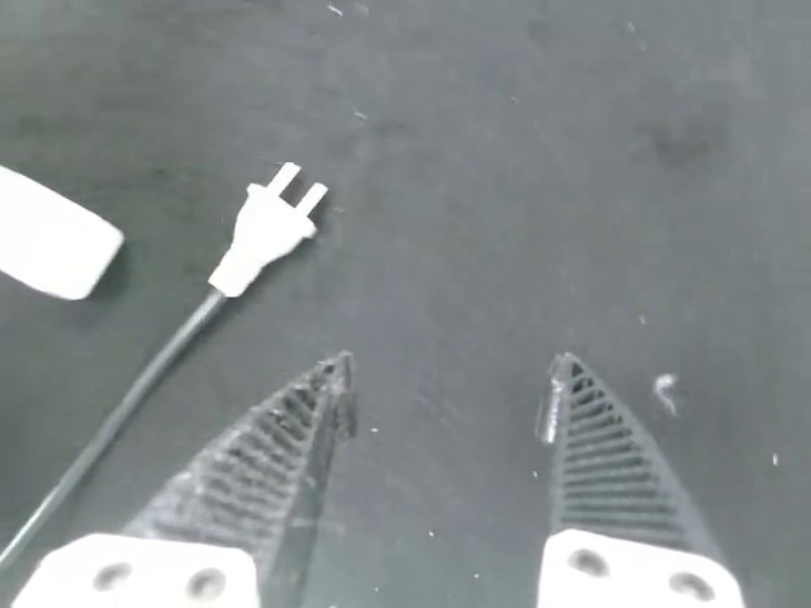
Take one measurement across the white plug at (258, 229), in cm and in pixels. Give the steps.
True span ≈ 2.4 cm
Edge pixels: (237, 220), (295, 245)
Span in the image = sqrt((295 - 237)^2 + (245 - 220)^2) = 63 px
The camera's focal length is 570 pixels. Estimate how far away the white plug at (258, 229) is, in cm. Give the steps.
Distance from the camera = focal length * true span / span in the image = 570 * 2.4 / 63 = 21.7 cm
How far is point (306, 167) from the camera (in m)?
0.22
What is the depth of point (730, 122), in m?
0.23
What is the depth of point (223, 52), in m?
0.22
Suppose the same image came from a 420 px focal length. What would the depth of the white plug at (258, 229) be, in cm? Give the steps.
Distance from the camera = focal length * true span / span in the image = 420 * 2.4 / 63 = 16.0 cm
